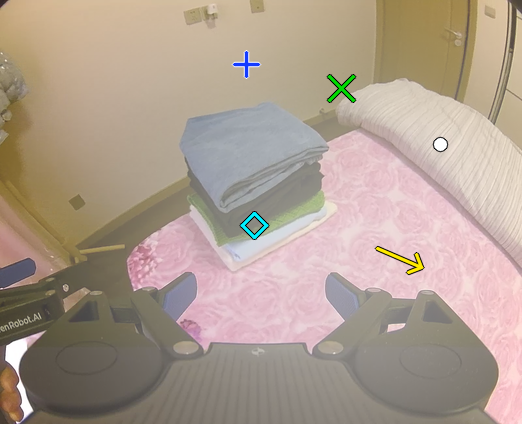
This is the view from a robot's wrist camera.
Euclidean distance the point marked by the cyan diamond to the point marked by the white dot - 65 cm
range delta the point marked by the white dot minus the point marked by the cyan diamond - 12 cm
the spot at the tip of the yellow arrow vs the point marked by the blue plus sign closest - the spot at the tip of the yellow arrow
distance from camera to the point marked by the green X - 171 cm
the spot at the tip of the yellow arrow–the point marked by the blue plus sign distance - 133 cm
